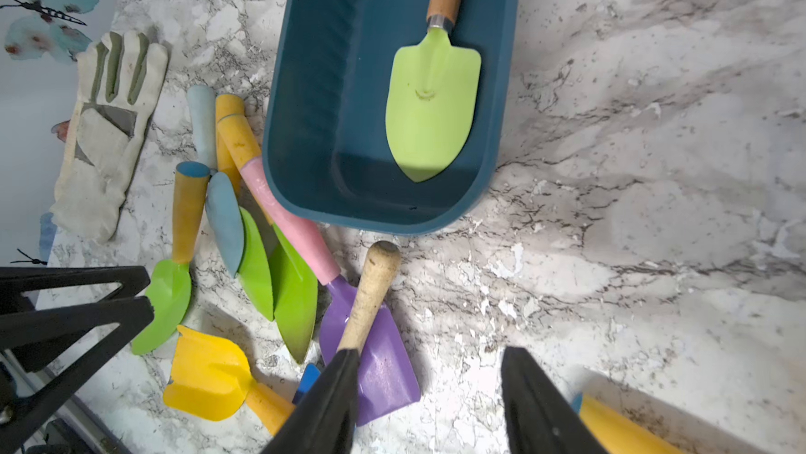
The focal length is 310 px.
[request] Numbering them 1 and 2 from the left in this photo, which gets number 1, the yellow plastic toy shovel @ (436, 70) or the pink handle?
Options: the pink handle | the yellow plastic toy shovel
[reply] the pink handle
[request] If a sideways scanning beam hits the yellow plastic toy shovel after the pink handle, is it travelling toward the left or right?
Options: left | right
[reply] right
[request] Sweeping your gaze down the frame from its upper edge, which would you notice first, the pink handle or the yellow plastic toy shovel?
Options: the yellow plastic toy shovel | the pink handle
[reply] the yellow plastic toy shovel
